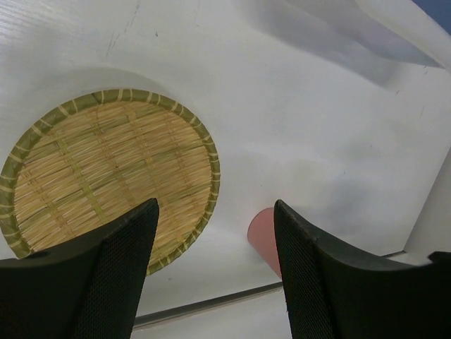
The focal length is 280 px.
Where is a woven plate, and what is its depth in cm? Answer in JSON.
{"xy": [108, 151], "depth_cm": 22.0}
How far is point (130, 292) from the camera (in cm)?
10.8
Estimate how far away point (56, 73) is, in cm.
19.3
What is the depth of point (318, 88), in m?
0.344
